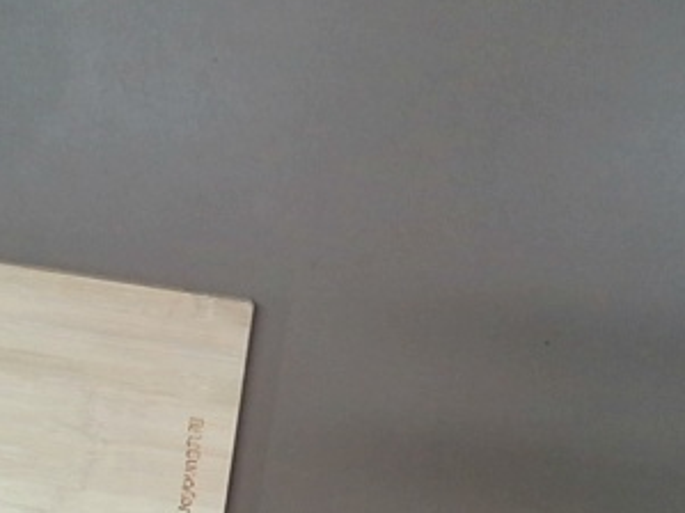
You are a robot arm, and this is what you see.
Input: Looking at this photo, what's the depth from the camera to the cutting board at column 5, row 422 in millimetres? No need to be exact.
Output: 589 millimetres
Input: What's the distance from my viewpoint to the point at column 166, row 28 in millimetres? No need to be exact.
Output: 581 millimetres
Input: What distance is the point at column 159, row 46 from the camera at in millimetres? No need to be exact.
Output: 582 millimetres
